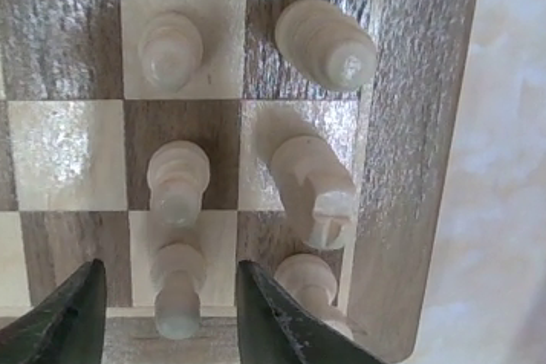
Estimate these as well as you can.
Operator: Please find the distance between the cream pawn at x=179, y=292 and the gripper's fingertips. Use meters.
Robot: Around 0.005 meters to the cream pawn at x=179, y=292.
